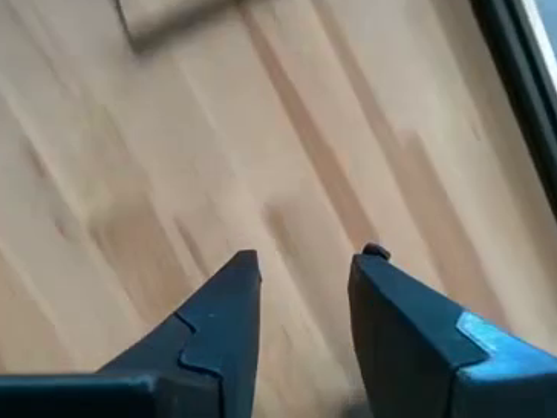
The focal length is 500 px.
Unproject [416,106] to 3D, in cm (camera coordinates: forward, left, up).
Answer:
(31.7, -8.8, 6.6)

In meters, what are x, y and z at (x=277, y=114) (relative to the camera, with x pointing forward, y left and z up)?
(0.295, 0.001, 0.057)

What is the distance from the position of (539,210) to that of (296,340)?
0.192 m

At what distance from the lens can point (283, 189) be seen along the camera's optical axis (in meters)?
0.303

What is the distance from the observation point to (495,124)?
0.333m

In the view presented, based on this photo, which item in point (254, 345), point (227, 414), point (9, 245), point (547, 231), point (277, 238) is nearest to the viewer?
point (227, 414)

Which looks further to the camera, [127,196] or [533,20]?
[533,20]

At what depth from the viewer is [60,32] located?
258 mm

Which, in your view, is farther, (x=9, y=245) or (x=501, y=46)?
(x=501, y=46)

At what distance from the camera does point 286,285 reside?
0.312 m

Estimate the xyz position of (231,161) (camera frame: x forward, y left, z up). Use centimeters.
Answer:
(29.2, 2.8, 2.8)

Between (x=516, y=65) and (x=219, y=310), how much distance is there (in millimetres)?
309

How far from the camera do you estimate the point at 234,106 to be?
0.945 feet

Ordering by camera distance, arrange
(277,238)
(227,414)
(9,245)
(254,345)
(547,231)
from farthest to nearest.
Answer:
(547,231)
(277,238)
(9,245)
(254,345)
(227,414)

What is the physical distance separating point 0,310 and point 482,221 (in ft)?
0.998

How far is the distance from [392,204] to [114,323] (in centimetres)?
18.6

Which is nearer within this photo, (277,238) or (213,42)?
(213,42)

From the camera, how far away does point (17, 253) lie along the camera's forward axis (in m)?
0.268

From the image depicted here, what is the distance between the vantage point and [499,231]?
34.6cm

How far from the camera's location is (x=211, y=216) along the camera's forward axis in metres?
0.294

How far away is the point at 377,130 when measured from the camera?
0.313m

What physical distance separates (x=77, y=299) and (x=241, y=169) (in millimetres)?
120
